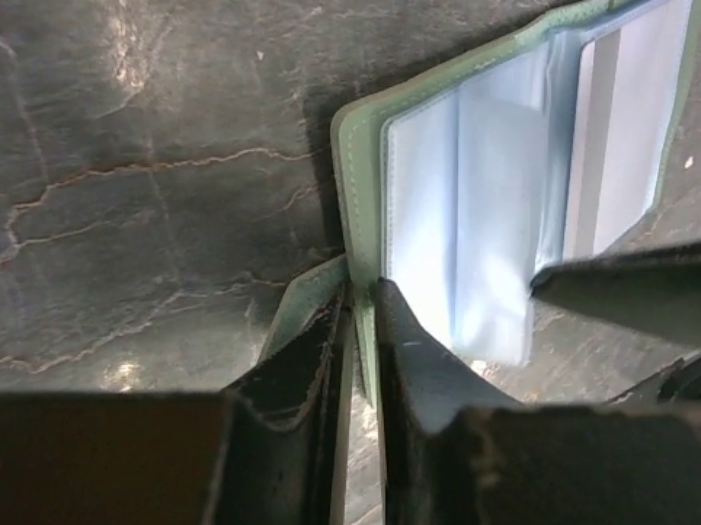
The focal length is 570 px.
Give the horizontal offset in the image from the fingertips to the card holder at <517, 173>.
46 millimeters to the right.
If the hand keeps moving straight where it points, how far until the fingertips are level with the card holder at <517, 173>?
Around 39 millimeters.
